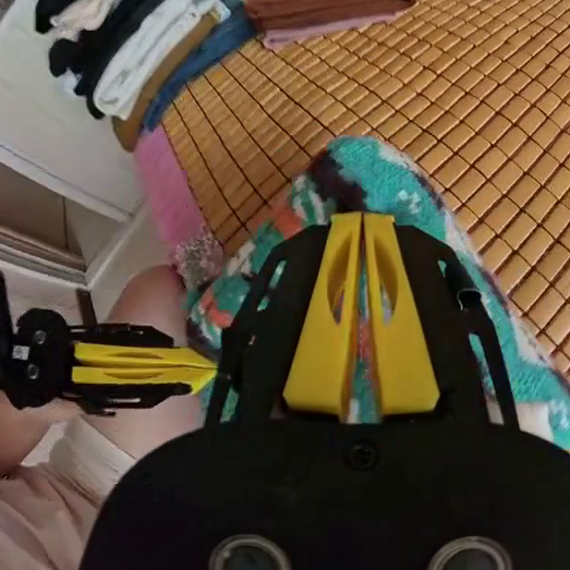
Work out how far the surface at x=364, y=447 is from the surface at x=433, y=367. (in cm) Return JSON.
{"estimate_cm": 2.6}
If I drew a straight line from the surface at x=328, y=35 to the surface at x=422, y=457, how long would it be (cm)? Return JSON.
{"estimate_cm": 50.1}
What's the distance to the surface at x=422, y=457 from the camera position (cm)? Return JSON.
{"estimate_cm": 4.8}
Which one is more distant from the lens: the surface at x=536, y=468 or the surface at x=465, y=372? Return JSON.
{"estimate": "surface at x=465, y=372"}
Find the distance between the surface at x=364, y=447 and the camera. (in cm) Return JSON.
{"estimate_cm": 5.3}
